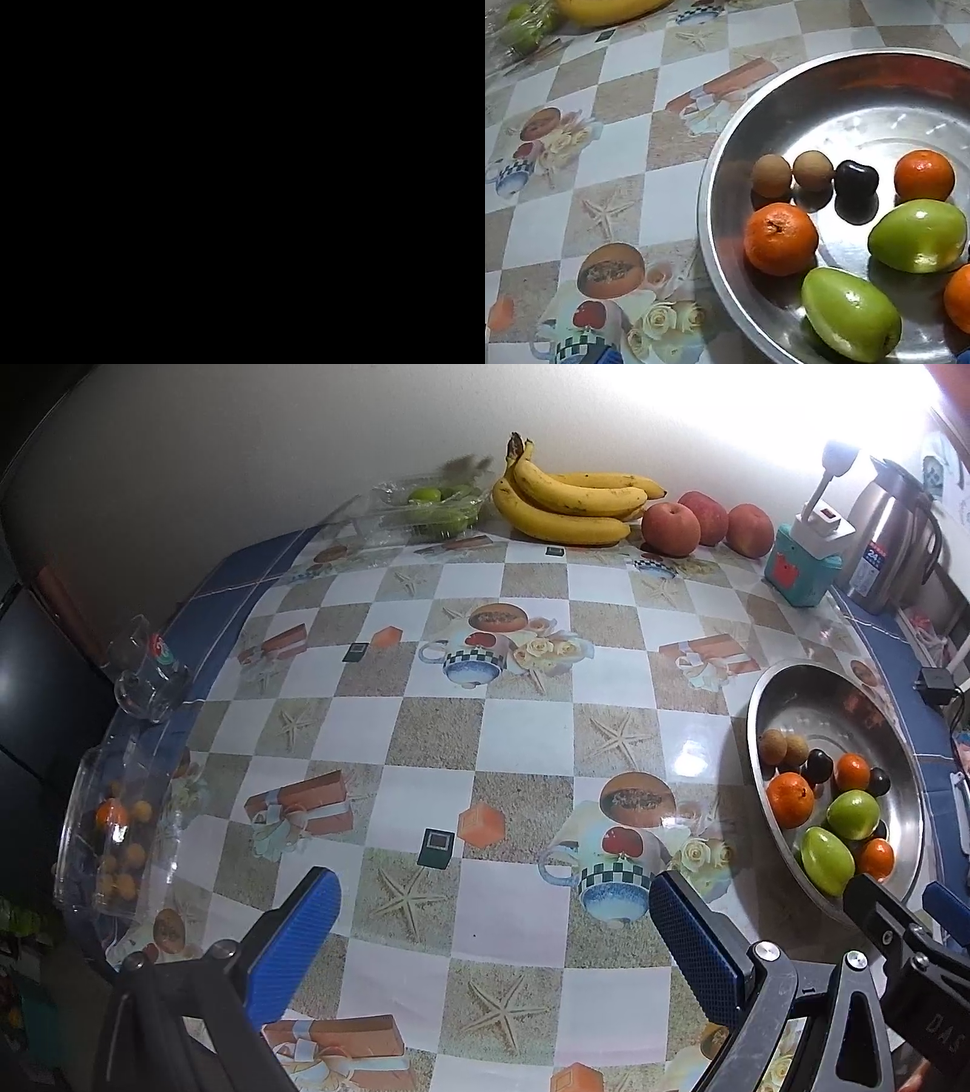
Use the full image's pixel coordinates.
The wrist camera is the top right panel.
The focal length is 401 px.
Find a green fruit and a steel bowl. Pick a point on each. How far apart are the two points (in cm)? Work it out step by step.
Green fruit: at (849, 315), depth ~ 18.3 cm
Steel bowl: at (893, 93), depth ~ 27.0 cm
Gap across the image ~ 14.8 cm
Depth gap = 27.0 - 18.3 = 8.7 cm
Straight-line distance = sqrt(gap across the image**2 + depth gap**2) = sqrt(14.8**2 + 8.7**2) = 17.2 cm
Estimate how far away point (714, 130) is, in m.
0.288
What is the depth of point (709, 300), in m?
0.229
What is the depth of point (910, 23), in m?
0.319
